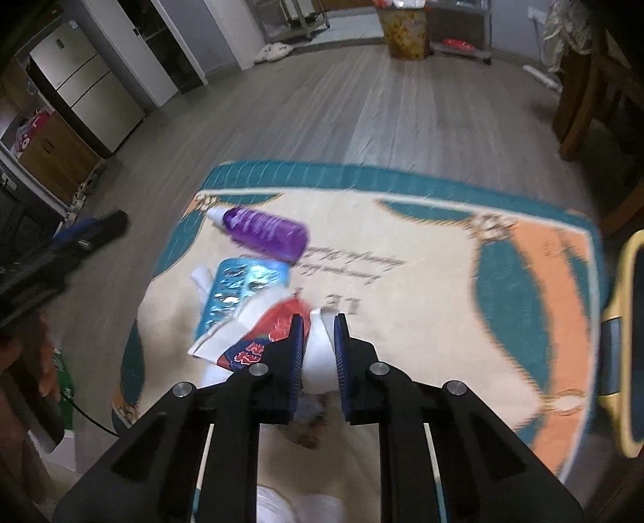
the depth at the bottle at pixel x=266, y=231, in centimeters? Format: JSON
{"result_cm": 20.4}
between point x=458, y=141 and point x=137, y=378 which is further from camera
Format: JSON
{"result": "point x=458, y=141"}
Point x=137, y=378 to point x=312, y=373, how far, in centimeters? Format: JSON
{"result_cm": 24.6}
